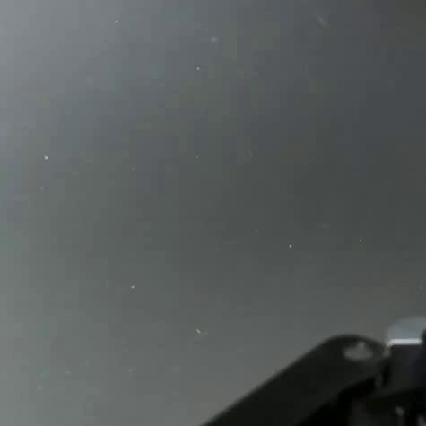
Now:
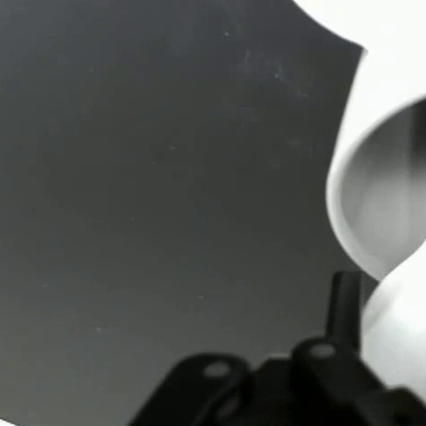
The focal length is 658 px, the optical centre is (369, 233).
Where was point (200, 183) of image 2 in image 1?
[252, 79]
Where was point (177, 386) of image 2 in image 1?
on the gripper
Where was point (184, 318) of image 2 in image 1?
[281, 283]
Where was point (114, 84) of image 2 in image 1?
out of view
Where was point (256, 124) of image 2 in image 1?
out of view
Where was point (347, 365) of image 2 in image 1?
on the gripper
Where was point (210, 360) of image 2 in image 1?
on the gripper
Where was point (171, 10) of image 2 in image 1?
out of view
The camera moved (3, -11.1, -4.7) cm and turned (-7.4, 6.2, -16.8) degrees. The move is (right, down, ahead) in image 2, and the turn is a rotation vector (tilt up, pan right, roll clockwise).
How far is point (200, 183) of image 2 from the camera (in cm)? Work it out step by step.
In image 1: (252, 79)
Lens distortion: small
Without the rotation = (252, 79) rotated by (7.4, -6.2, 16.8) degrees = (237, -58)
Parallax in y = -58 - 183 = -241 px
Pixels from centre = -58 - 233 = -291 px
Depth = (focal length * move down - pixels from centre * move ahead) / parallax = (658 * (-11.1) - (-291) * (-4.7)) / (-241) = (-7303.8 - 1367.7) / (-241) = -8671.5 / (-241) = 36.0 cm
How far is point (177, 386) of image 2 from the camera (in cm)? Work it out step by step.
In image 1: it moves with the camera, so can't triangulate
Depth ≈ 11.0 cm
